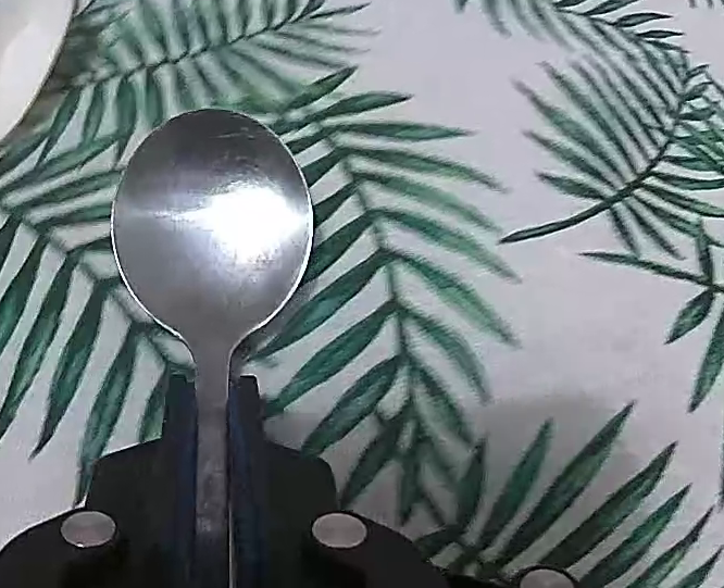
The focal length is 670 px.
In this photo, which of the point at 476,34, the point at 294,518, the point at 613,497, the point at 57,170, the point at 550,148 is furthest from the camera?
the point at 476,34

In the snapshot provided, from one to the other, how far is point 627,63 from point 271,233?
0.152 metres

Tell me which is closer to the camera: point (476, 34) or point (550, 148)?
point (550, 148)

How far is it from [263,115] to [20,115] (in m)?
0.069

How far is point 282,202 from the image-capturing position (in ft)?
0.468

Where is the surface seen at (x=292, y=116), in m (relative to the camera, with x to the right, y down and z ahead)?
(-0.019, -0.049, 0.182)

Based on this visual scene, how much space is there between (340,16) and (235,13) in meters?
0.035

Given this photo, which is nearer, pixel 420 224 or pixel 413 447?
pixel 413 447

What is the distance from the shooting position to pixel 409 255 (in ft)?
0.540

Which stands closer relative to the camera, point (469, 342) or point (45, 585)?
point (45, 585)

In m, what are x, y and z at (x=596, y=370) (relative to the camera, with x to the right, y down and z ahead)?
(0.057, 0.019, 0.156)

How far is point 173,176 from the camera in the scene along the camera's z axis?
139 mm

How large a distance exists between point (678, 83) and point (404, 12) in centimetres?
10.3

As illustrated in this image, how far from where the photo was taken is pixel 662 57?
0.723 ft

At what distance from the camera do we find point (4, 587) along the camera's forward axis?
0.064 m

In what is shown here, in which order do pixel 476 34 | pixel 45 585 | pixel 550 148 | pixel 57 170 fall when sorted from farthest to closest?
pixel 476 34
pixel 550 148
pixel 57 170
pixel 45 585

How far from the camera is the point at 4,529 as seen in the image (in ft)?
0.388

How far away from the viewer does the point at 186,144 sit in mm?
140

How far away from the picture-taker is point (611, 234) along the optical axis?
17.6 centimetres

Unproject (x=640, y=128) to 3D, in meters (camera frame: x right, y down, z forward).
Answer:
(0.092, -0.050, 0.199)

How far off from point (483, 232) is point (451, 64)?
0.063 m

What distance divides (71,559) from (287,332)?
8.5 cm

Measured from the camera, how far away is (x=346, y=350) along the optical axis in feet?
0.493
